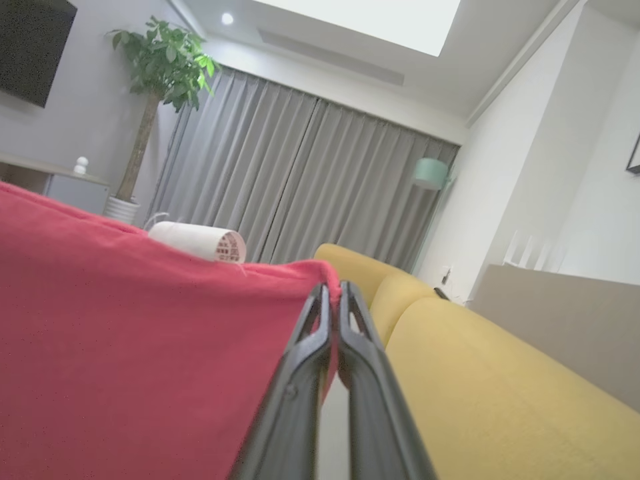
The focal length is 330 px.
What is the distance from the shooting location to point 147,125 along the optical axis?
10.138 ft

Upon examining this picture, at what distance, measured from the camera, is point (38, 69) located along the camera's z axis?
2138 mm

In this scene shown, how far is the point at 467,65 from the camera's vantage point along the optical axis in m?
2.60

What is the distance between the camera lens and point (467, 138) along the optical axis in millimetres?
3218

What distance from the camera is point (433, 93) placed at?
3.15 meters

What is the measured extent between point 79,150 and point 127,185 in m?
0.49

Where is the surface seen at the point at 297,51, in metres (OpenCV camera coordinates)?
(-0.218, -1.875, 3.423)

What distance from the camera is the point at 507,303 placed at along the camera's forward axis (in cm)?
113.4

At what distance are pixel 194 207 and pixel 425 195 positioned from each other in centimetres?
247.4

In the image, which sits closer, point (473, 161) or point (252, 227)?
point (473, 161)

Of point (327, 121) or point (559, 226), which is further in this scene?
point (327, 121)

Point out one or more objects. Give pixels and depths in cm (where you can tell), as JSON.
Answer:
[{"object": "potted plant", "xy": [161, 61], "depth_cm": 282.7}, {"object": "garment", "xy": [71, 320]}, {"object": "long yellow sofa", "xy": [504, 373], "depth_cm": 48.5}]

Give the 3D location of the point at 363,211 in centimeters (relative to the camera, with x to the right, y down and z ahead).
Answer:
(45.9, -30.0, 345.6)

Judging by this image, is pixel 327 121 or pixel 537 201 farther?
pixel 327 121

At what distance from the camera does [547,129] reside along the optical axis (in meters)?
1.45

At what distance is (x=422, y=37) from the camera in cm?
251.4

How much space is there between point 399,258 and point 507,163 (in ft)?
5.88

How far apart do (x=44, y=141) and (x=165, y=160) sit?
1.33m
